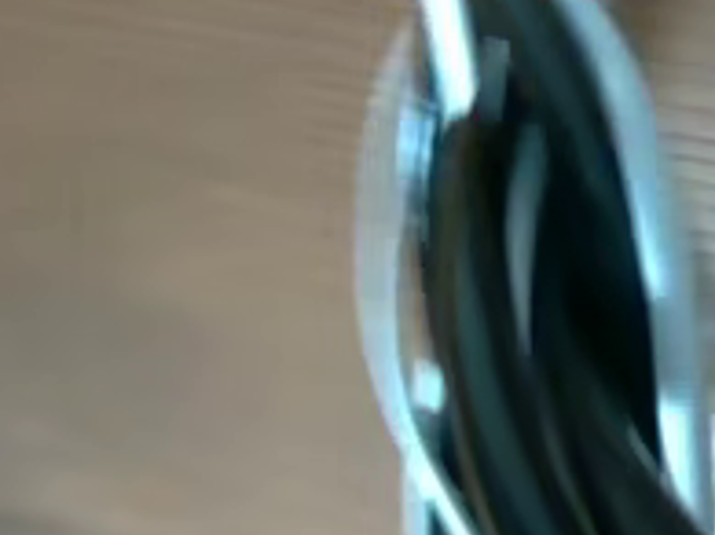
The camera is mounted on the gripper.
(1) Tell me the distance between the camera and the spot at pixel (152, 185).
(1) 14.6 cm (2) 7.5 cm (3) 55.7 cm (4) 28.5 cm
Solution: (4)
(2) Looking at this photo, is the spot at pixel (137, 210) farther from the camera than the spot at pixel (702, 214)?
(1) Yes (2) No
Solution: (1)
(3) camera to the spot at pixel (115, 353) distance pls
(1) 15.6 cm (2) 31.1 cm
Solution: (2)
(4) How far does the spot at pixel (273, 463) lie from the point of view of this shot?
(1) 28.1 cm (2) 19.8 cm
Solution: (1)
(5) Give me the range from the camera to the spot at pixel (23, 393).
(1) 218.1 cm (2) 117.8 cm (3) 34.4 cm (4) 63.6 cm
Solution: (3)
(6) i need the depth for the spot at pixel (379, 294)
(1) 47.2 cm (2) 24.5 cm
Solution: (2)
